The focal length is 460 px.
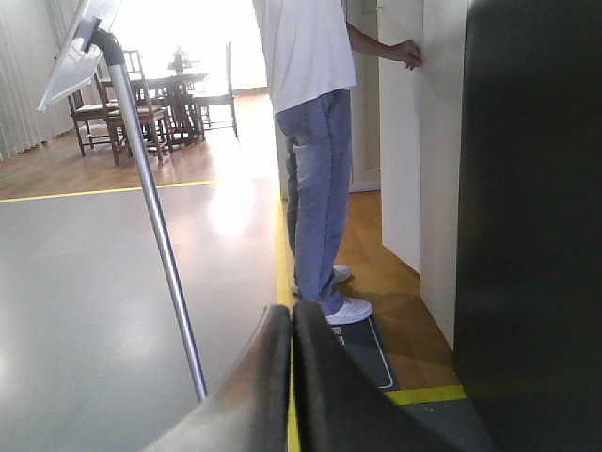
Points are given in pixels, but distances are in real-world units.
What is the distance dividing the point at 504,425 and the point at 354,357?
3.926 ft

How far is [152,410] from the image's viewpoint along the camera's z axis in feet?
4.616

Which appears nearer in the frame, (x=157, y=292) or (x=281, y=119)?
(x=281, y=119)

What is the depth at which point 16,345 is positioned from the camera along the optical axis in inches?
71.57

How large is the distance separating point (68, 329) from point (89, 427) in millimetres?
606

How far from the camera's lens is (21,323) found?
1.969 metres

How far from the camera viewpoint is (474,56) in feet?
3.461

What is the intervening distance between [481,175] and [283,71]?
658 millimetres

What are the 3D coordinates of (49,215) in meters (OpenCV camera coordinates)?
(-1.686, 0.064, 3.267)

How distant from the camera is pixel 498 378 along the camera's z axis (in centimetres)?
108.3

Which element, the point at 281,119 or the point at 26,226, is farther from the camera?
the point at 26,226

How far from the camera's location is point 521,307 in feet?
3.065

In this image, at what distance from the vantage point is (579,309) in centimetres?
74.8

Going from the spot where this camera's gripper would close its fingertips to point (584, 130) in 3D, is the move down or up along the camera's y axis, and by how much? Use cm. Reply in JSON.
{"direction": "up", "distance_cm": 14.4}

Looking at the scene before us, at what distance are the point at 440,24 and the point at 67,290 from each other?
193.3cm

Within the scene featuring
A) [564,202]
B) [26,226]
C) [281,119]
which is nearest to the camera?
[564,202]

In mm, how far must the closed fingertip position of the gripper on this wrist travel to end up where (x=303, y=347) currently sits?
22

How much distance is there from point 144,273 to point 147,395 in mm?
850

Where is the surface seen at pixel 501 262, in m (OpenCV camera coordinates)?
(0.457, 0.121, 1.004)

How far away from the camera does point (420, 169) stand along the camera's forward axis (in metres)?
1.658

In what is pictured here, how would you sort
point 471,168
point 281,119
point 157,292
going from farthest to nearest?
point 157,292 → point 281,119 → point 471,168

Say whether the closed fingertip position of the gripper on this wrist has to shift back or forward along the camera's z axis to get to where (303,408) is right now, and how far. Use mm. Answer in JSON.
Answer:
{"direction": "back", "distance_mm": 27}

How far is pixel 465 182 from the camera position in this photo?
1.172 m

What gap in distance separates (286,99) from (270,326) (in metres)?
1.372

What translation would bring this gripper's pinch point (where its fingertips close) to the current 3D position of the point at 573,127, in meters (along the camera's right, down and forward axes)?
(0.441, -0.152, 0.605)

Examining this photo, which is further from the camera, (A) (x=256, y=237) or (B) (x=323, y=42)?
(A) (x=256, y=237)

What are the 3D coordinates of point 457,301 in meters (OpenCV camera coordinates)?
(0.473, 0.270, 1.311)
